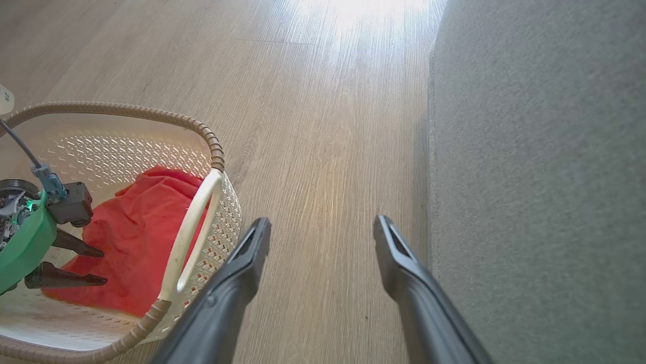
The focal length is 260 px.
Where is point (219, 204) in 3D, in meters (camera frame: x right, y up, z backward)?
(-0.102, -0.023, -0.251)

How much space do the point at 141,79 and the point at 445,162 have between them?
23.67 inches

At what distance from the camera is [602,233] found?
8.6 cm

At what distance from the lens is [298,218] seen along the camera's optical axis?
37.1 cm

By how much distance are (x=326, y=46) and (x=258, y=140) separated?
27.3 cm

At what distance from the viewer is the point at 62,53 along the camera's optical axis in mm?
584

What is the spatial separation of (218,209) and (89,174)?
228 mm

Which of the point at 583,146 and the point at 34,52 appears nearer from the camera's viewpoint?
the point at 583,146

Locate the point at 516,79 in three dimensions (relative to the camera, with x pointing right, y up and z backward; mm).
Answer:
(112, 60, -149)

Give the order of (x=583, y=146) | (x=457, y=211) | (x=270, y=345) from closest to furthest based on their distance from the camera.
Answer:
(x=583, y=146) → (x=457, y=211) → (x=270, y=345)

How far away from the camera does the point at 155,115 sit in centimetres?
27.8

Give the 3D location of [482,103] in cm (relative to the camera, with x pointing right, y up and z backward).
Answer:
(11.2, 5.6, -18.2)

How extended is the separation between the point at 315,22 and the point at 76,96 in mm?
540

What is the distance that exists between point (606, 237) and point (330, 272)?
0.933ft

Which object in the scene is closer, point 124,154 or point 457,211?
point 457,211

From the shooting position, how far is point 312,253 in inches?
13.69

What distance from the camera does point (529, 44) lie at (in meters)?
0.142

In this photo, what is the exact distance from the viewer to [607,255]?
3.26 inches

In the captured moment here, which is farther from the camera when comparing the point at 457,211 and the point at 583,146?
the point at 457,211

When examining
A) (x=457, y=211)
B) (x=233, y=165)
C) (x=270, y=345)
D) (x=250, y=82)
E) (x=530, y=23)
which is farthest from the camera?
(x=250, y=82)

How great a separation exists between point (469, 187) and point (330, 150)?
0.268 metres

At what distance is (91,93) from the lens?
51.1 cm

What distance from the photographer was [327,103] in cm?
47.5
